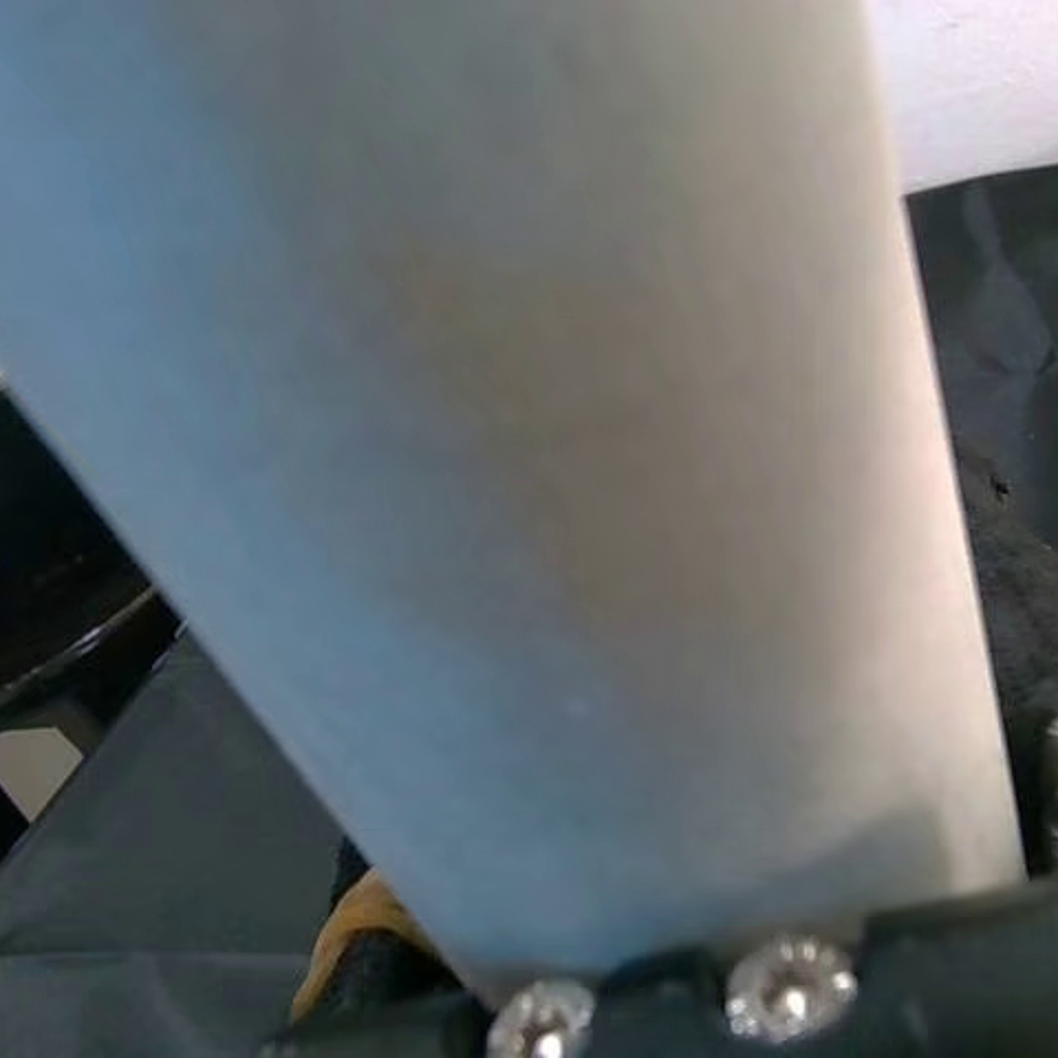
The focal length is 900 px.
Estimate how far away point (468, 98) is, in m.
0.042
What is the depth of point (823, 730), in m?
0.062
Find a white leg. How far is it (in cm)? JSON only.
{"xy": [490, 439], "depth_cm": 4.8}
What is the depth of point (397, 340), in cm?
4.5
